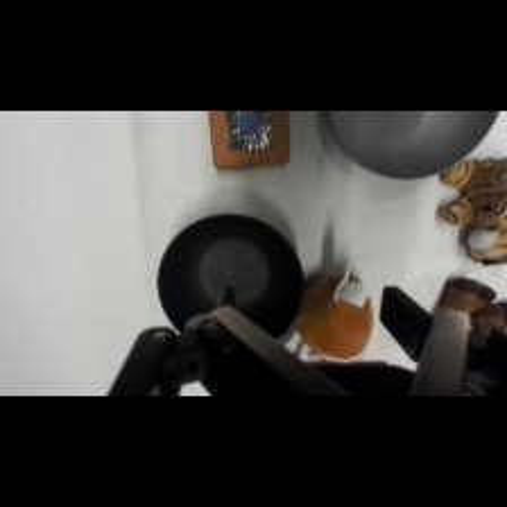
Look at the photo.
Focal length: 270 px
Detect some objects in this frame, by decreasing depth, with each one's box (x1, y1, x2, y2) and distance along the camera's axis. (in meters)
1. black bowl: [158, 215, 303, 337]; 0.379 m
2. gray bowl: [330, 111, 500, 179]; 0.338 m
3. orange pumpkin: [297, 276, 373, 360]; 0.317 m
4. orange picture frame: [208, 111, 290, 170]; 0.315 m

